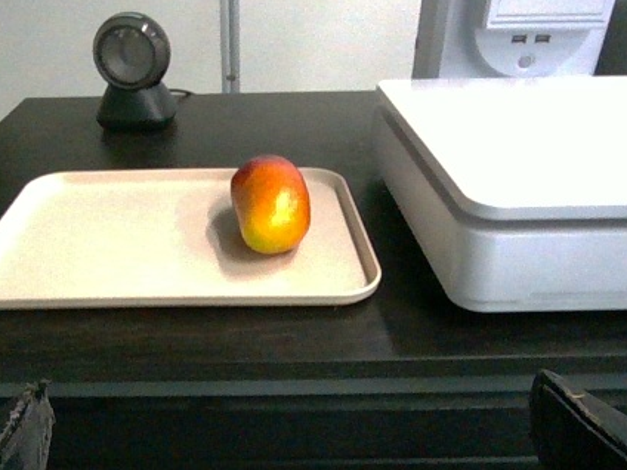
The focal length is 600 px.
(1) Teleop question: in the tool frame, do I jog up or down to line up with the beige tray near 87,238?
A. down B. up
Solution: A. down
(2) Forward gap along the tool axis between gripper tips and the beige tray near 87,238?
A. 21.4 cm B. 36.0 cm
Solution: B. 36.0 cm
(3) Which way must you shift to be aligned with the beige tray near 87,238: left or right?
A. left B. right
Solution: A. left
